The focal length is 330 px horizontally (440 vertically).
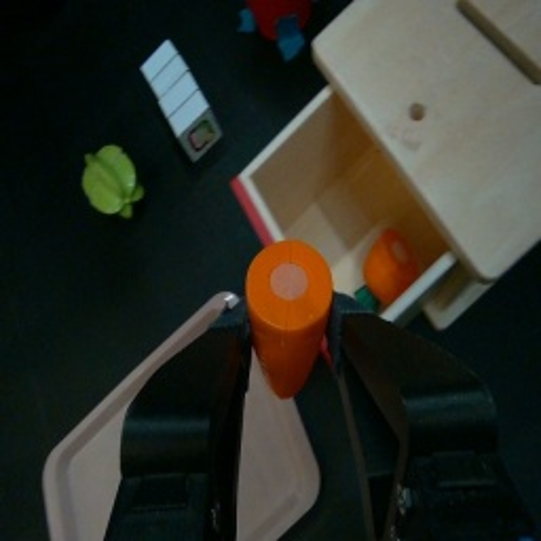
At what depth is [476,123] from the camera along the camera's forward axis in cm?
17.4

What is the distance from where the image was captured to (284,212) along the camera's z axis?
10.75 inches

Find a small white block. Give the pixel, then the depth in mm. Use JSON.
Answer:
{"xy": [184, 100], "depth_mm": 320}

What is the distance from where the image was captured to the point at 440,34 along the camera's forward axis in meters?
0.19

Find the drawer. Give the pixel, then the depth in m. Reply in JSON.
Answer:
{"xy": [320, 222], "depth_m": 0.289}

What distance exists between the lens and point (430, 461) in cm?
7.1

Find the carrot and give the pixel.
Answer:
[288,296]

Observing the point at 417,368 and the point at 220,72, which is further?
the point at 220,72

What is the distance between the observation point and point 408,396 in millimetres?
73

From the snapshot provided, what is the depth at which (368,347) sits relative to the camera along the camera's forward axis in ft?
0.31

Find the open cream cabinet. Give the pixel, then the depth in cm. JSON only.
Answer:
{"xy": [423, 106], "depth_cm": 18.3}

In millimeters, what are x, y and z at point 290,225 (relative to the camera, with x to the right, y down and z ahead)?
(16, -29, 293)

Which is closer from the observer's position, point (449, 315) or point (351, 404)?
point (351, 404)

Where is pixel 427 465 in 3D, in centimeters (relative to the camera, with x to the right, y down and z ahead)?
(3.3, 3.2, 7.0)

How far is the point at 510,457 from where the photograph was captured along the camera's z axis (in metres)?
0.22

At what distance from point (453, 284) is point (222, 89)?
271 millimetres

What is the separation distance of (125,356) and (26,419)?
0.365ft

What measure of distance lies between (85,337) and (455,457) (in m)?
0.34

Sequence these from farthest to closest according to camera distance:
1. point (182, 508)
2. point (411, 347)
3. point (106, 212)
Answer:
point (106, 212)
point (411, 347)
point (182, 508)

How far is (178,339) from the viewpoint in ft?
0.95

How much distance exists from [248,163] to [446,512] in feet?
0.96
